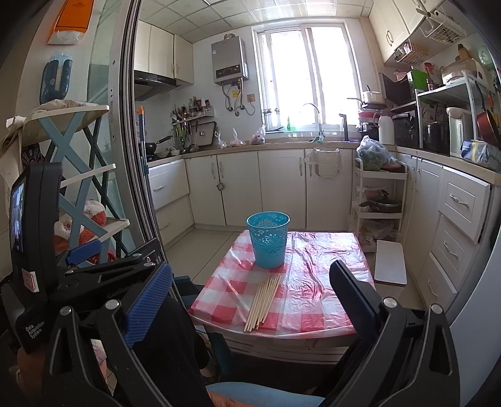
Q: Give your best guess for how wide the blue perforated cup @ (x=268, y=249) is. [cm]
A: 11.0 centimeters
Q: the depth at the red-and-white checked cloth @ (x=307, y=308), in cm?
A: 42.2 centimeters
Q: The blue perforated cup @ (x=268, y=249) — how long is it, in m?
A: 0.189 meters
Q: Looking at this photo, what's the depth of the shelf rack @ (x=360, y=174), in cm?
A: 105.4 centimeters
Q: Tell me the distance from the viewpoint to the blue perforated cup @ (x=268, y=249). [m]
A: 0.577 meters
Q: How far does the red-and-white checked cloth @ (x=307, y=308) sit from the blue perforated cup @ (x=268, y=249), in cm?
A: 21.8 centimeters
